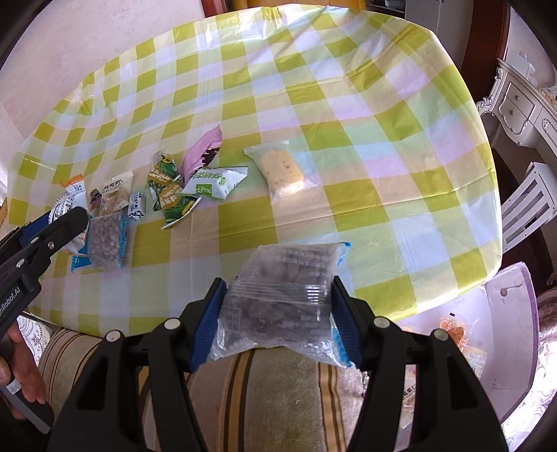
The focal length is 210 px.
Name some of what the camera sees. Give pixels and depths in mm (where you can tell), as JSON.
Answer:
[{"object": "white-and-green packet", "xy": [216, 181], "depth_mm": 194}, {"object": "blue-edged nut packet", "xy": [106, 240], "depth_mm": 191}, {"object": "pink wrapper", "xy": [204, 153], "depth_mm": 224}, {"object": "yellow cake", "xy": [282, 170], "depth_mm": 213}, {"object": "striped cushion", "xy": [279, 393], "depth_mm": 119}, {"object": "white chair", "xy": [522, 209]}]

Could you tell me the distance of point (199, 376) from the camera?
13.0 centimetres

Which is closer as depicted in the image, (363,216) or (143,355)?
(143,355)

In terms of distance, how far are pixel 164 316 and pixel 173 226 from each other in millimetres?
99

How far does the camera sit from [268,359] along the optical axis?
14.7 centimetres

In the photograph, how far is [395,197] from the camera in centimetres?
20.6

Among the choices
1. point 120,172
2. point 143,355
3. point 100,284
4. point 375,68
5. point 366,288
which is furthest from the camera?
point 120,172

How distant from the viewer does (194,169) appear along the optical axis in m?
0.233

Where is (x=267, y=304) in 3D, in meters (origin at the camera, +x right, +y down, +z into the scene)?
(-0.005, 0.035, 0.095)

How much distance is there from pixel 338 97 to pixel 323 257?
29.5 centimetres

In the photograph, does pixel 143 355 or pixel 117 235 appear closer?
pixel 143 355

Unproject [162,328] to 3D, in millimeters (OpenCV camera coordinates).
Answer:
(-46, 40, 70)

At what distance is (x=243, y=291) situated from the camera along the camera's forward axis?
100 millimetres

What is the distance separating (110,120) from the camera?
36.4 cm

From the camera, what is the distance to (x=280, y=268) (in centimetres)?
10.5

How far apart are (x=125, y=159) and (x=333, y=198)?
14.01 inches

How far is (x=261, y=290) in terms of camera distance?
9.9 cm

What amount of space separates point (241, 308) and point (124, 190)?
0.251 m
